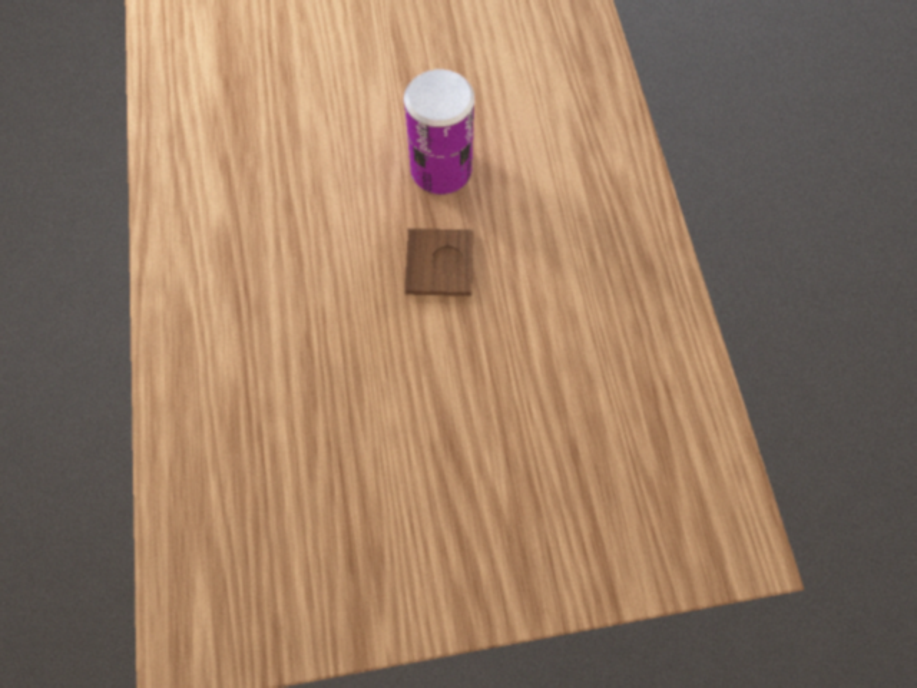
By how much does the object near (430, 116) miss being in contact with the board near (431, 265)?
4cm
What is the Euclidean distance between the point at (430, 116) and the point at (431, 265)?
15cm
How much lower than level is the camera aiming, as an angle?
68 deg
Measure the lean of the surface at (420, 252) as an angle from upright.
90 deg
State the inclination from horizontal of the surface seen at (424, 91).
0 deg
